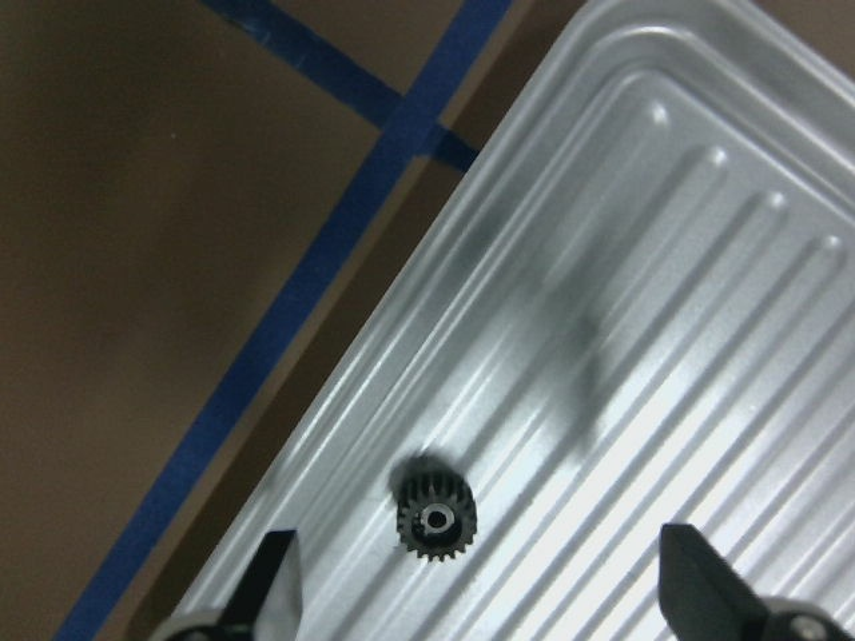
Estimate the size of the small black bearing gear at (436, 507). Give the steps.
Actual size ≈ 2.2 cm
Endpoints: (436, 472), (436, 557)
Size in pixels = 557 - 472 = 85 px
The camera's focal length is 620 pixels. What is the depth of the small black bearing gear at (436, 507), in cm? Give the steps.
Distance from the camera = focal length * actual size / size in pixels = 620 * 2.2 / 85 = 16.0 cm
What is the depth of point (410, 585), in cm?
17.6
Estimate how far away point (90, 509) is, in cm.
17.3
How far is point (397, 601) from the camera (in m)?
0.177
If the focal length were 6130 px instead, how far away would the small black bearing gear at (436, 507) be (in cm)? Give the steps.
Distance from the camera = focal length * actual size / size in pixels = 6130 * 2.2 / 85 = 158.7 cm
